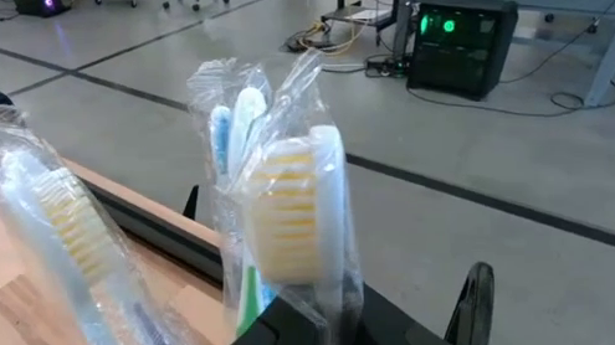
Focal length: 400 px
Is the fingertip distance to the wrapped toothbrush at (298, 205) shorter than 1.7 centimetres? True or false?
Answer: False.
